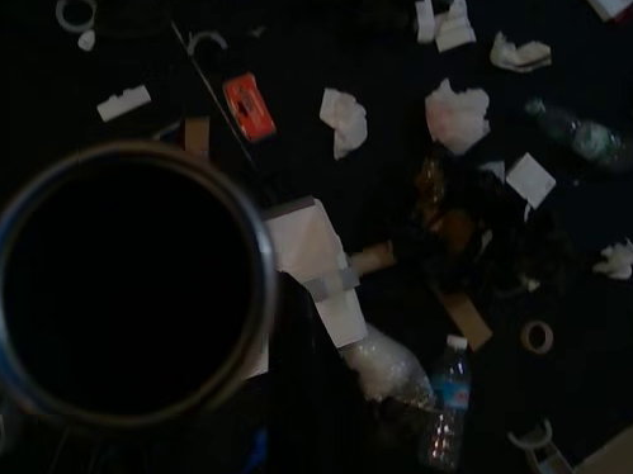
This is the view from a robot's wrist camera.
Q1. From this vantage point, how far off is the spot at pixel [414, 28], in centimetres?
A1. approximately 69.7 centimetres

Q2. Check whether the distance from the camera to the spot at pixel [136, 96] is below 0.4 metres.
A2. no

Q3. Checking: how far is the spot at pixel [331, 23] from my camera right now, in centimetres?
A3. approximately 68.4 centimetres

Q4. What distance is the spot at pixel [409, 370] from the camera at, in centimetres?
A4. approximately 59.5 centimetres

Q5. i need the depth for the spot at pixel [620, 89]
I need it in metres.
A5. approximately 0.762 metres

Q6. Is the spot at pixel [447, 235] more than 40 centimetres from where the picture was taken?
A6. yes

